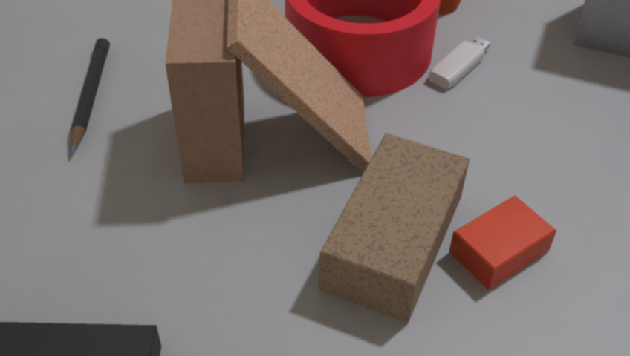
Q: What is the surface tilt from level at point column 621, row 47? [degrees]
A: 90 deg
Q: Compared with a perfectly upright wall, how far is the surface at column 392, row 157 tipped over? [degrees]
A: 90 deg
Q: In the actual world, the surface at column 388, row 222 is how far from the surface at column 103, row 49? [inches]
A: 9.3 inches
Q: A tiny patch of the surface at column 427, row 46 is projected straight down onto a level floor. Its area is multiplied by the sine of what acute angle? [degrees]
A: 1 deg
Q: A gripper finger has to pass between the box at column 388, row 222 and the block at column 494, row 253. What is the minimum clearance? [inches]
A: 0.2 inches
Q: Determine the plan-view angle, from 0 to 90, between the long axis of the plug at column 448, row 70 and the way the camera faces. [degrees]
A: 38 deg
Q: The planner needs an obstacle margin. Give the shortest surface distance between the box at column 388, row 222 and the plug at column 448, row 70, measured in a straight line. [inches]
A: 3.3 inches
